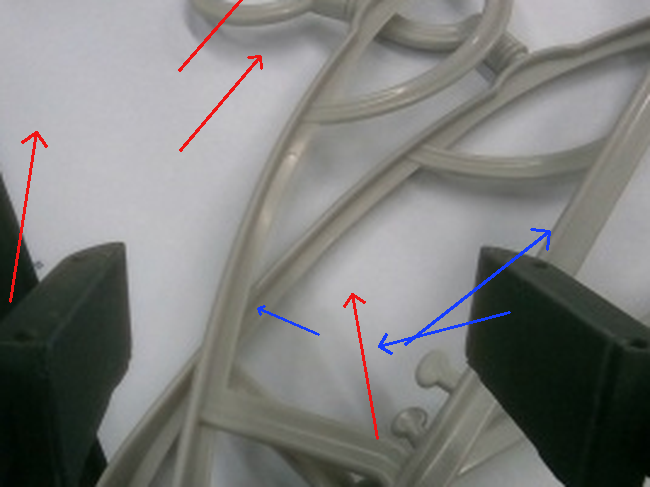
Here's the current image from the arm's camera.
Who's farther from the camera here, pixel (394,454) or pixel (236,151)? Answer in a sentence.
Of the two, pixel (394,454) and pixel (236,151), the farther is pixel (236,151).

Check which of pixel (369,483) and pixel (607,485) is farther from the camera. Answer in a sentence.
Between pixel (369,483) and pixel (607,485), the greater distance from the camera belongs to pixel (369,483).

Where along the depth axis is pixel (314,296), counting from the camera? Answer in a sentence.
Pixel (314,296) lies at roughly 0.176 meters from the camera.

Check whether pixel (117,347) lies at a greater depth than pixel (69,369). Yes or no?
yes

